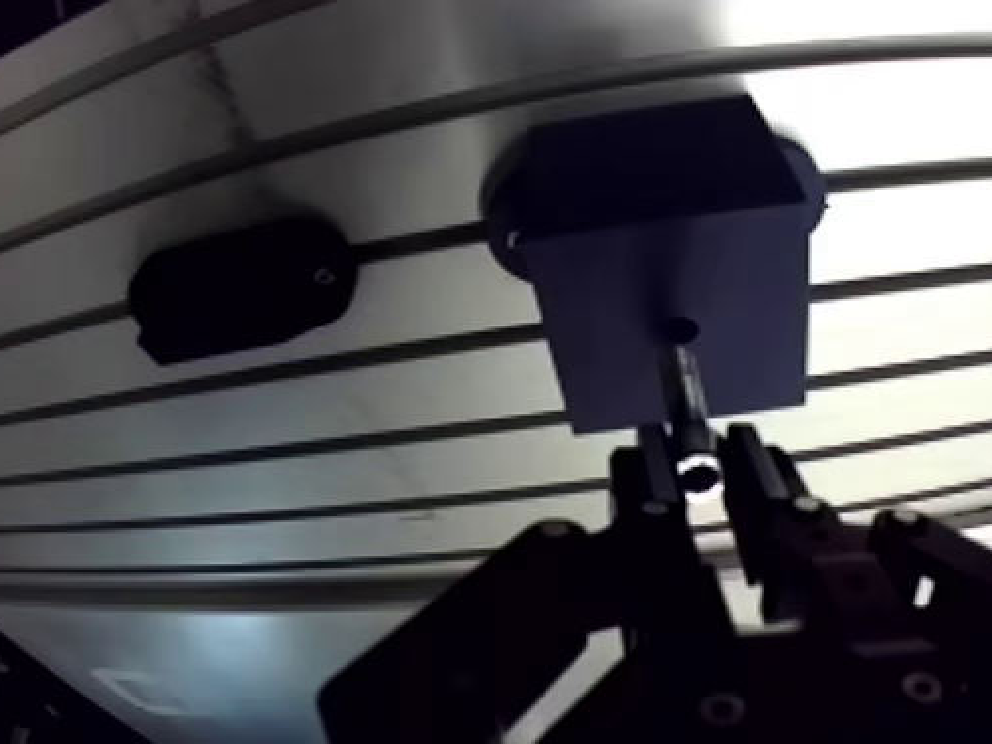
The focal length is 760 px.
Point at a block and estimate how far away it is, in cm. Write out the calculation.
Position in the image: (668, 238)
Edge pixels: (528, 282), (808, 244)
Apparent size = √((808 - 528)² + (282 - 244)²) = 283 px
Physical size ≈ 7.5 cm
Depth = focal length · physical size / apparent size = 760 · 7.5 / 283 = 20.1 cm
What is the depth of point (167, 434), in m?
0.348
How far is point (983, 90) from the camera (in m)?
0.222
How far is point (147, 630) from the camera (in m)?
0.479
